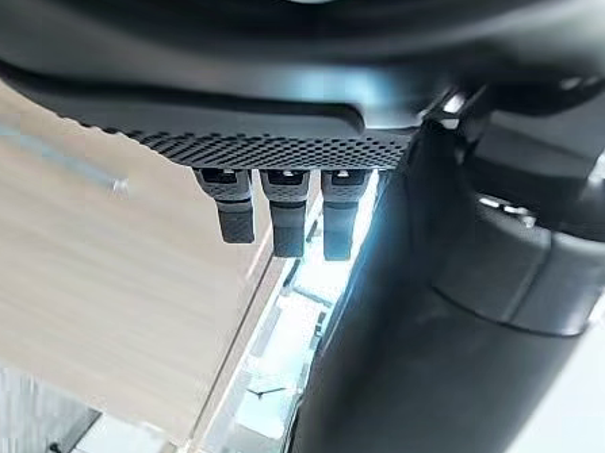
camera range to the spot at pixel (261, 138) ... 7.8 cm
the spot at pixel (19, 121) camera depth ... 48.0 cm
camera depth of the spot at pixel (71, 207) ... 52.4 cm
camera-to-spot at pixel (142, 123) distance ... 7.2 cm
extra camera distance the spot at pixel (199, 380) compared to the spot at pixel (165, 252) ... 12.0 cm
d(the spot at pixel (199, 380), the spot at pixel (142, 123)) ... 64.8 cm
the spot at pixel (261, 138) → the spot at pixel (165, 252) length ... 48.4 cm
